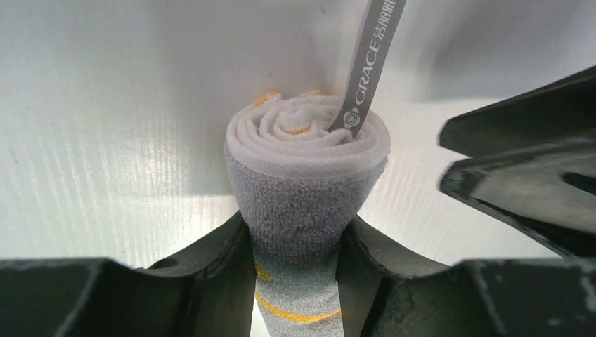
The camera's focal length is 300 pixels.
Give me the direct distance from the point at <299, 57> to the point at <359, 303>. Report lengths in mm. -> roughly 90mm
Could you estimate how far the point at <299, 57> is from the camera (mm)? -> roughly 121mm
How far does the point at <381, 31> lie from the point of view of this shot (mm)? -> roughly 92mm
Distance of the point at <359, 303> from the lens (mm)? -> roughly 81mm
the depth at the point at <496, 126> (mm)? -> roughly 122mm
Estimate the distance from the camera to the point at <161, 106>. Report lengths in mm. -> roughly 116mm
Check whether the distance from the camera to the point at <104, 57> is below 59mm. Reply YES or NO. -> NO
